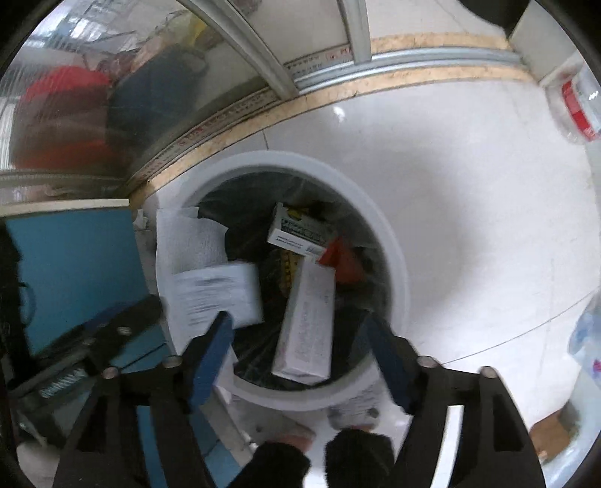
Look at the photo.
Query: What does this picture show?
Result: A wrist or gripper camera looks down at a round white-rimmed bin with a dark liner, holding boxes and other discarded items, on a pale tiled floor.
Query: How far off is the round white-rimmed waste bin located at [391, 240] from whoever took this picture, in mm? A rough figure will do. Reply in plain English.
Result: In camera coordinates, the round white-rimmed waste bin located at [391, 240] has a depth of 136 mm.
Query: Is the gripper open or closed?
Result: It is open.
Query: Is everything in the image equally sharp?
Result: No, parts of the picture are blurry, including the print on the white item at the left of the bin.
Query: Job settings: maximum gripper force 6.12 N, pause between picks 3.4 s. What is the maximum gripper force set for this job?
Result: The maximum gripper force is 6.12 N.
